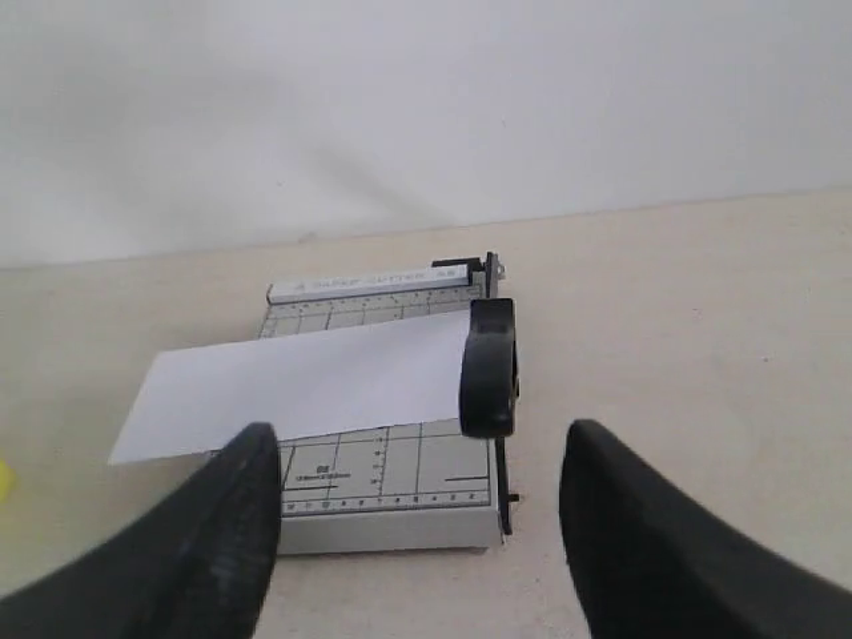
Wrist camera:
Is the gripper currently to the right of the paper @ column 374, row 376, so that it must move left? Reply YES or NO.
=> YES
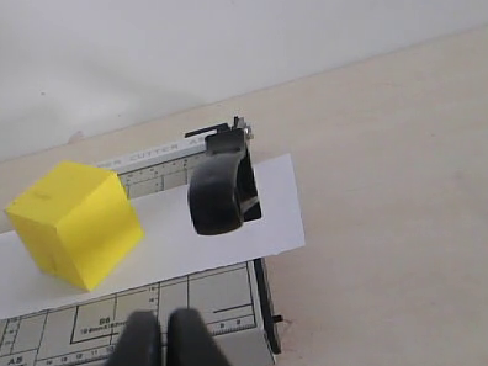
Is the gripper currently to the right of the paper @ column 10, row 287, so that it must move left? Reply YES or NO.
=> YES
